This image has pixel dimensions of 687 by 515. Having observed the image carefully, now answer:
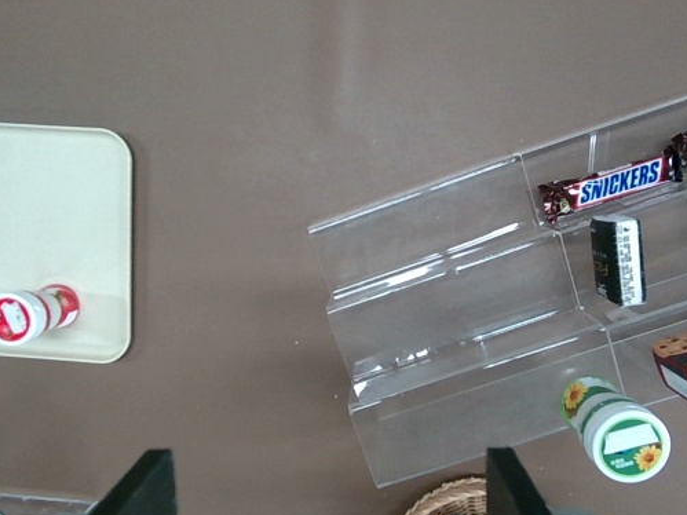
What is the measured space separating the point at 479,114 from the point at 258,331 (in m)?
0.328

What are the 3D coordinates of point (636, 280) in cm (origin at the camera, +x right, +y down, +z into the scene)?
(24.0, 1.9, 43.8)

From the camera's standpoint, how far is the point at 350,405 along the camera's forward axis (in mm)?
564

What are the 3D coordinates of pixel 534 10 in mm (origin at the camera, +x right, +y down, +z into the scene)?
(188, -242, 533)

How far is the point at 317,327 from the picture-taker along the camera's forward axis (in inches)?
23.46

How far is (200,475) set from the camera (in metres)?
0.633

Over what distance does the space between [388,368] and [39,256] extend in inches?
15.82

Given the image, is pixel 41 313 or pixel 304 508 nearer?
pixel 41 313

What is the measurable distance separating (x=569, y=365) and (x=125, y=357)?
1.530ft

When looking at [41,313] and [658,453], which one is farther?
[41,313]

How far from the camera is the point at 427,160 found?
1.836 ft

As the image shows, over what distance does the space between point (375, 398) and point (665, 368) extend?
0.247m

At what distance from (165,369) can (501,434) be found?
36.8cm

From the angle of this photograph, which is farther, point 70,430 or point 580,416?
point 70,430

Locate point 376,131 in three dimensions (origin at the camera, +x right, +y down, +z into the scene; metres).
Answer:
(0.034, -0.130, 0.562)

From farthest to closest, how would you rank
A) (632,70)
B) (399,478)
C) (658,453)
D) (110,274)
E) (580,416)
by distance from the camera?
(110,274) > (632,70) > (399,478) > (580,416) > (658,453)

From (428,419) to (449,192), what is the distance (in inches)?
8.95

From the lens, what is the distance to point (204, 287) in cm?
60.4

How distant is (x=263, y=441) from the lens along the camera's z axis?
619mm

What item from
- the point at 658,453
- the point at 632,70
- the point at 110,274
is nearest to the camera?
the point at 658,453

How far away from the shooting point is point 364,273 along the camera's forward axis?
0.580 meters

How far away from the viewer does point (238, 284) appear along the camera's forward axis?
1.964 ft

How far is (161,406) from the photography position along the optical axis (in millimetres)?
627
